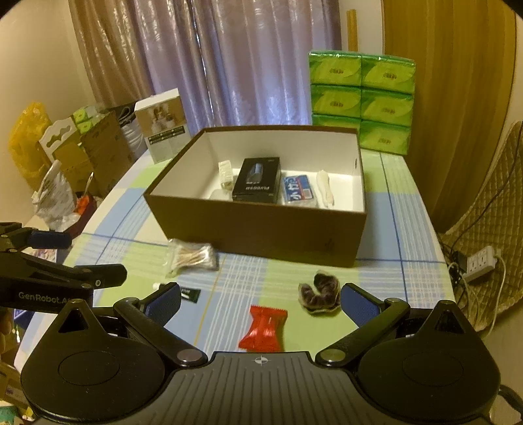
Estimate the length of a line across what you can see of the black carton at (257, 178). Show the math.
Actual span: about 8.5 cm
Edges: (237, 177), (279, 180)
Span in the image = sqrt((279 - 237)^2 + (180 - 177)^2) = 42 px
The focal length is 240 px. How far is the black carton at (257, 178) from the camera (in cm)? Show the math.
Distance from the camera = focal length * actual span / span in the image = 240 * 8.5 / 42 = 48.6 cm
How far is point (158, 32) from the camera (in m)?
1.07
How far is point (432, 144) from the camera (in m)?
0.61
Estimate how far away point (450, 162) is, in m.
0.63
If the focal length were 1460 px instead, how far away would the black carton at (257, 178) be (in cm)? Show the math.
Distance from the camera = focal length * actual span / span in the image = 1460 * 8.5 / 42 = 295.5 cm
